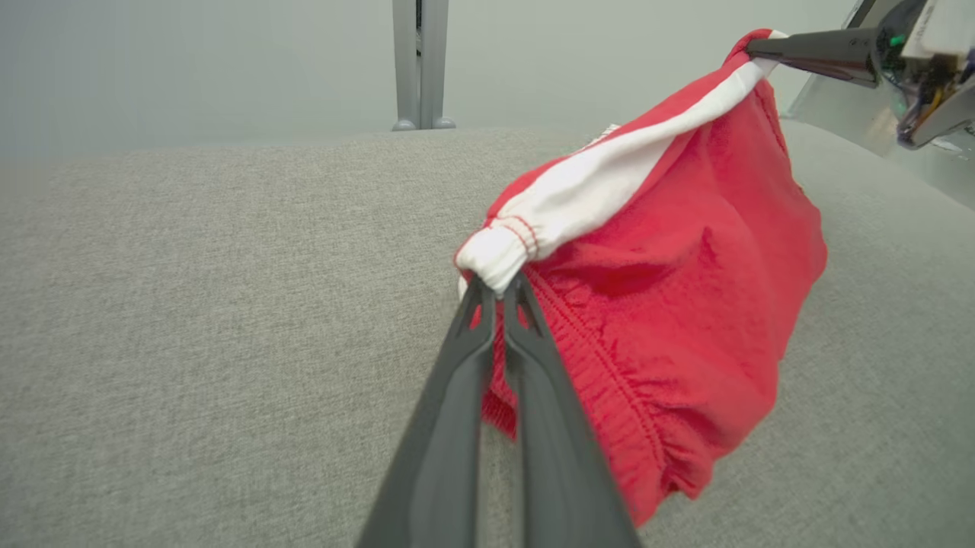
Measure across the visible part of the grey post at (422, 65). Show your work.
Physical size ≈ 7.5 cm
Opposite edges: (396, 65), (444, 65)
Apparent size = 444 − 396 = 48 px
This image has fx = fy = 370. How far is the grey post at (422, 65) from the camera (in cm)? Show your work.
Depth = focal length × physical size ÷ apparent size = 370 × 7.5 ÷ 48 = 57.8 cm
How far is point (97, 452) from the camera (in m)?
0.119
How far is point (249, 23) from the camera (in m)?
0.452
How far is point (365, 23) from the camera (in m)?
0.502
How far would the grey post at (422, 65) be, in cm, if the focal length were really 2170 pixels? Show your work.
Depth = focal length × physical size ÷ apparent size = 2170 × 7.5 ÷ 48 = 339.1 cm
